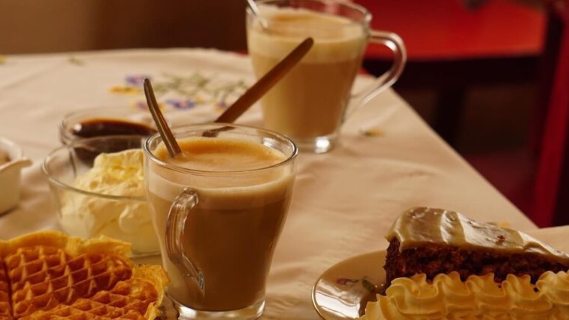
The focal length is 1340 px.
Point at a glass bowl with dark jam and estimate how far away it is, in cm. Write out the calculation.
Pixel: (102, 129)
Edge pixels: (59, 128), (155, 131)
Size in pixels = sqrt((155 - 59)^2 + (131 - 128)^2) = 96 px
Real size: about 7.5 cm
Depth = focal length * real size / size in pixels = 1340 * 7.5 / 96 = 104.7 cm
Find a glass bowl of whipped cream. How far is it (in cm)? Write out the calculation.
Pixel: (102, 190)
Edge pixels: (68, 143), (151, 253)
Size in pixels = sqrt((151 - 68)^2 + (253 - 143)^2) = 138 px
Real size: about 9.1 cm
Depth = focal length * real size / size in pixels = 1340 * 9.1 / 138 = 88.4 cm
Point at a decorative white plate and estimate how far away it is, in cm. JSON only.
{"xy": [361, 290], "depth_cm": 82.3}
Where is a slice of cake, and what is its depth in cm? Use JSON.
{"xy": [482, 294], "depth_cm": 77.1}
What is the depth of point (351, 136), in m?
1.15
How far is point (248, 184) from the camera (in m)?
0.78
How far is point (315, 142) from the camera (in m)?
1.10
